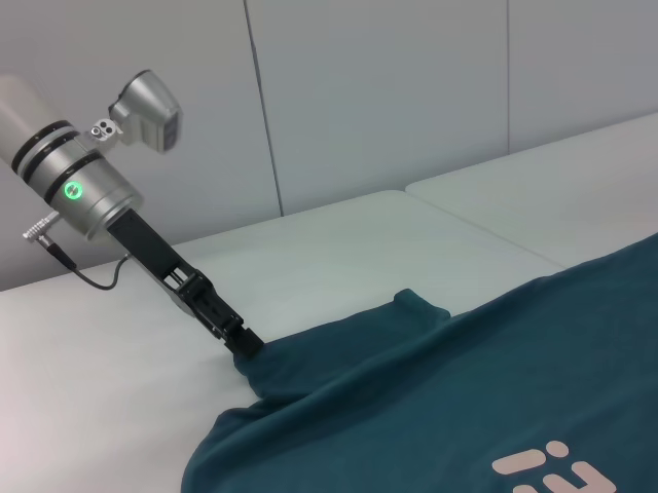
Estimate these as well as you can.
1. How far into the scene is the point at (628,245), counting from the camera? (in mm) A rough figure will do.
Depth: 645 millimetres.
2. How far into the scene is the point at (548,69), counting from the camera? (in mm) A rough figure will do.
Depth: 976 millimetres.
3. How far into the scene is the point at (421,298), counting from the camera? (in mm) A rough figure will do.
Depth: 597 millimetres.
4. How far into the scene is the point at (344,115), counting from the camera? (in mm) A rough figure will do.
Depth: 872 millimetres.
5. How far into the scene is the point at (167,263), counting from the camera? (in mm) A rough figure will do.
Depth: 463 millimetres.
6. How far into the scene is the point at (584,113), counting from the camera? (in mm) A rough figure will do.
Depth: 1032 millimetres.
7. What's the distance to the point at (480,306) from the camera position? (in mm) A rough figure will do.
The depth is 555 millimetres.
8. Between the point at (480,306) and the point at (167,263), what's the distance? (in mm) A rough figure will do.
Approximately 273 millimetres.
